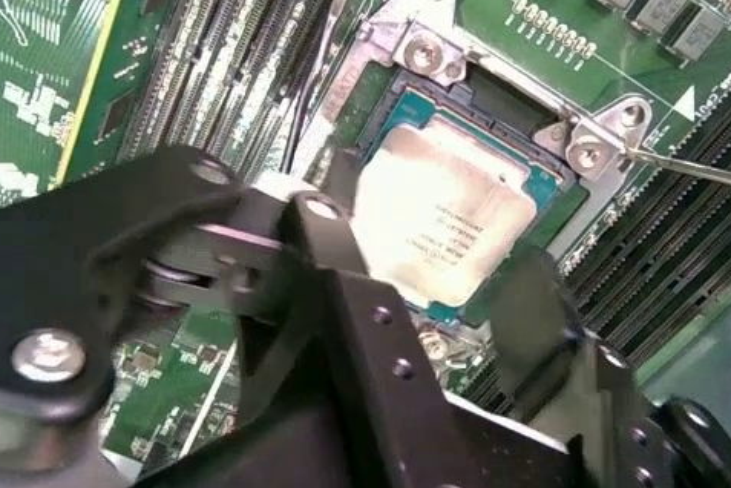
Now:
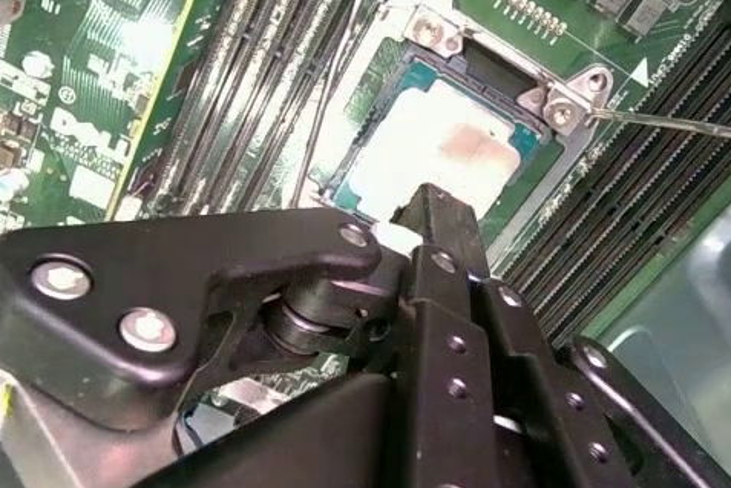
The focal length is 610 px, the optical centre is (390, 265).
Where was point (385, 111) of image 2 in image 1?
[371, 151]
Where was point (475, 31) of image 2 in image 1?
[483, 54]
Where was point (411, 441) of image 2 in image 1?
on the gripper
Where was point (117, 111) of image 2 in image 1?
[43, 149]
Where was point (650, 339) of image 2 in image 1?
hidden
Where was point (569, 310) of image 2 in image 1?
hidden
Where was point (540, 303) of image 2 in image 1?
hidden
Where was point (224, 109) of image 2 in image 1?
hidden
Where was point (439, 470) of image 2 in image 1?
on the gripper
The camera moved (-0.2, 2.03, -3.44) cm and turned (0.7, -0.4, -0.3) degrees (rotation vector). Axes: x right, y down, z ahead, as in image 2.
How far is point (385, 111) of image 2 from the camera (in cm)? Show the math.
In image 1: (371, 151)
Lens distortion: small
With the camera's turn undone = (371, 151) rotated by (-0.7, 0.4, 0.3) degrees = (376, 159)
Disparity in y = 159 − 111 = 48 px
Pixels from centre = 159 − 265 = -106 px
Depth = (focal length × move down − pixels from centre × move ahead) ÷ disparity = (610 × 2.03 − (-106) × (-3.44)) ÷ 48 = (1238.3 − 364.64) ÷ 48 = 873.66 ÷ 48 = 18.2 cm
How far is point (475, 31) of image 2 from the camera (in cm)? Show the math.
In image 1: (483, 54)
Lens distortion: small
With the camera's turn undone = (483, 54) rotated by (-0.7, 0.4, 0.3) degrees = (488, 63)
Disparity in y = 63 − 31 = 32 px
Pixels from centre = 63 − 265 = -202 px
Depth = (focal length × move down − pixels from centre × move ahead) ÷ disparity = (610 × 2.03 − (-202) × (-3.44)) ÷ 32 = (1238.3 − 694.88) ÷ 32 = 543.42 ÷ 32 = 17.0 cm
